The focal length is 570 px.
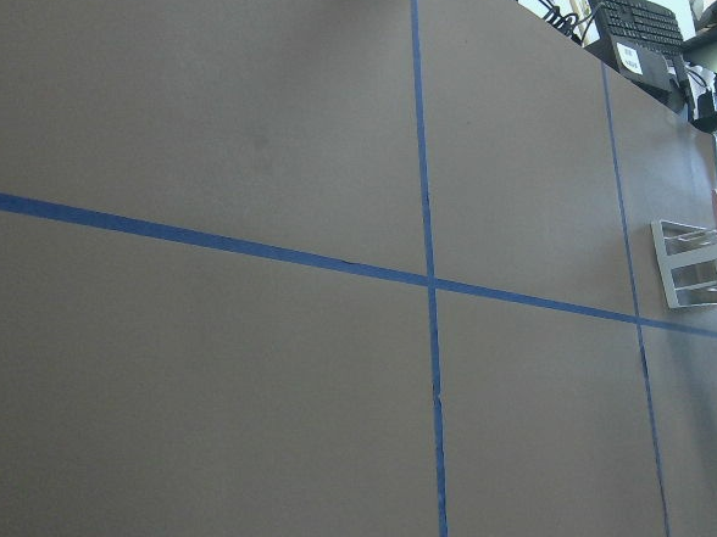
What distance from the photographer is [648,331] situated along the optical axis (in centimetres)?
76.6

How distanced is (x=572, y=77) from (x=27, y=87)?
2.259 ft

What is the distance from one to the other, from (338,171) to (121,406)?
0.251 m

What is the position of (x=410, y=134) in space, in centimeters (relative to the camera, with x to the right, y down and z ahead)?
(5.0, -12.9, 54.6)

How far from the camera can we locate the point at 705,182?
3.419 feet

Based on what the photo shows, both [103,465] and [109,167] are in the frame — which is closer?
[103,465]

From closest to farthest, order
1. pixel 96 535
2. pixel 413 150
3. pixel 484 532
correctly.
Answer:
pixel 96 535 < pixel 484 532 < pixel 413 150

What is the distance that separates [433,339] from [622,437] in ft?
1.066

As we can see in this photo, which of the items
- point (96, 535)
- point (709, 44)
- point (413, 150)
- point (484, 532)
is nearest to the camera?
point (96, 535)

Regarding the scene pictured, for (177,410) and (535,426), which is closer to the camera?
(177,410)

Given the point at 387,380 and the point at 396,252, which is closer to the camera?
the point at 387,380

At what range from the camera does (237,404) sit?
374mm

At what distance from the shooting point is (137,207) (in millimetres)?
362

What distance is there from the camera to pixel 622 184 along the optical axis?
817 mm

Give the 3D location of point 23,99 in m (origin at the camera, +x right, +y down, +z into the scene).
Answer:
(-0.197, -0.100, 0.334)

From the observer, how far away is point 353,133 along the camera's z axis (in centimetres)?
49.8

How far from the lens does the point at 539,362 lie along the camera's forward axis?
0.597m

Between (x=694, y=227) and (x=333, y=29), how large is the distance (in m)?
0.698

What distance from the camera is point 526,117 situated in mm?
689

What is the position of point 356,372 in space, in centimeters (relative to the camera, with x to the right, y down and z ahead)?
(-0.1, 8.1, 44.3)

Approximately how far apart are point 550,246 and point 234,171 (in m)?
0.400

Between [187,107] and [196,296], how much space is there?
135 mm

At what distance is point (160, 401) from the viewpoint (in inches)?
13.54
